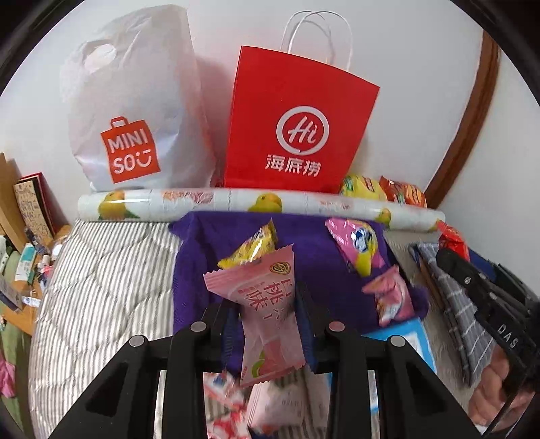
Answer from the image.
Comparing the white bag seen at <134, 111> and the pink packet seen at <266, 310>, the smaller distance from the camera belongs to the pink packet.
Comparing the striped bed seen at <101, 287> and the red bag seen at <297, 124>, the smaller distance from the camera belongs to the striped bed.
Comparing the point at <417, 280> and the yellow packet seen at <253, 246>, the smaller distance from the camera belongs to the yellow packet seen at <253, 246>.
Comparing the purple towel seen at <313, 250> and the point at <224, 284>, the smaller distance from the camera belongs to the point at <224, 284>.
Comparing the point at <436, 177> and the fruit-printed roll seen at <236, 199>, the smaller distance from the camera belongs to the fruit-printed roll seen at <236, 199>.
